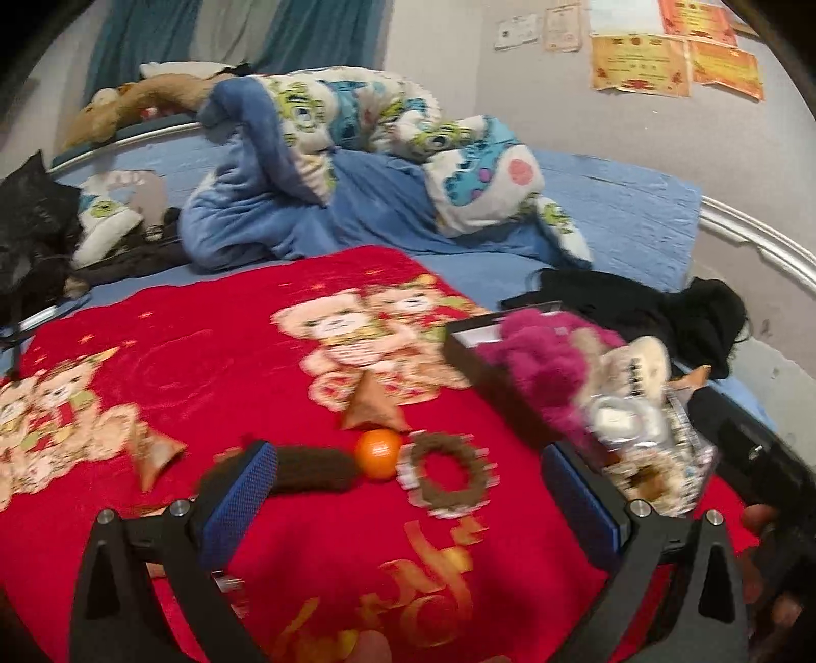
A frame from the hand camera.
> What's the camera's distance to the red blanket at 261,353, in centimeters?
34.3 centimeters
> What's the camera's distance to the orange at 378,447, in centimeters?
20.9 centimeters
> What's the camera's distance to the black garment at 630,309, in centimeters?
37.4 centimeters
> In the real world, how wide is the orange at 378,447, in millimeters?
31 millimeters
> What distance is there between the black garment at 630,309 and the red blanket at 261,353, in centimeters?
50.7 centimeters
